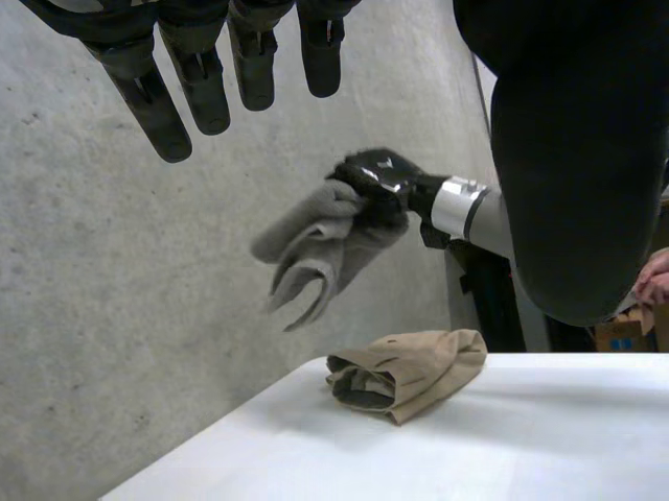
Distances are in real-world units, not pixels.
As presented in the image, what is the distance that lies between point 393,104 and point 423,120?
27.7 cm

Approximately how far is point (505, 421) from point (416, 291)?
0.989 m

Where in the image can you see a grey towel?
(314, 245)

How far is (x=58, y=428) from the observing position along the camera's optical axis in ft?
1.885

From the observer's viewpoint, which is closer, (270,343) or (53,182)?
(53,182)

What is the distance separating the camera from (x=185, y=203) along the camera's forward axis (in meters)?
0.794

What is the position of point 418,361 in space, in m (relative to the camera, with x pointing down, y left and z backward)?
(0.163, -0.125, -0.618)

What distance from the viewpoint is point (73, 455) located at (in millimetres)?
586

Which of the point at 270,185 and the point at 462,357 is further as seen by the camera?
the point at 270,185

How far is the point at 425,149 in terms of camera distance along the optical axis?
5.807 feet

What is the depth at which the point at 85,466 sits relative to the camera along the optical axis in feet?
1.951

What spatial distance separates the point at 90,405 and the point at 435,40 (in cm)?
215.2

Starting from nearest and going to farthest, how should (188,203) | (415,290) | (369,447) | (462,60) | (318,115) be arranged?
(369,447)
(188,203)
(318,115)
(415,290)
(462,60)

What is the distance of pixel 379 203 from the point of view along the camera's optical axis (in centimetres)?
48.8

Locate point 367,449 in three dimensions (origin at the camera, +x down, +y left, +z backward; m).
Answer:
(0.262, -0.043, -0.548)

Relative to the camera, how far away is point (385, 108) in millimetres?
1521

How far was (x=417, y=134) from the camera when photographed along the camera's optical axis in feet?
5.643

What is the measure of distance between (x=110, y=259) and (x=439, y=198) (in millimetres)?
530
